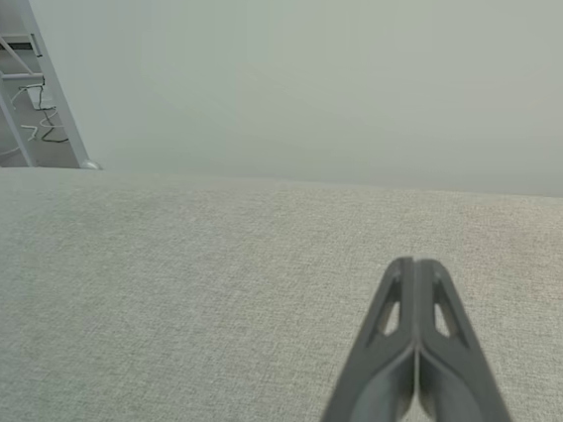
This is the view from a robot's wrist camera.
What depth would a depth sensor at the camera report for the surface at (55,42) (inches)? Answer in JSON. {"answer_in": 33.8}
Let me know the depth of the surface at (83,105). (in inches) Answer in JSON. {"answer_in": 35.7}
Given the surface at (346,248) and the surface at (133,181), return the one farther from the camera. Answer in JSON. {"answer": "surface at (133,181)"}
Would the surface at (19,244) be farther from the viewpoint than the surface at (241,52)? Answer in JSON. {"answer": false}
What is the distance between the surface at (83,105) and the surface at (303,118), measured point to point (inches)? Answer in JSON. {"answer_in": 15.6}
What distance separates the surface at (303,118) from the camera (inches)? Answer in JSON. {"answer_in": 28.6}
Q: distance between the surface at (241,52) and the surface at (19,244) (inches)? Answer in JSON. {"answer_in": 15.5}
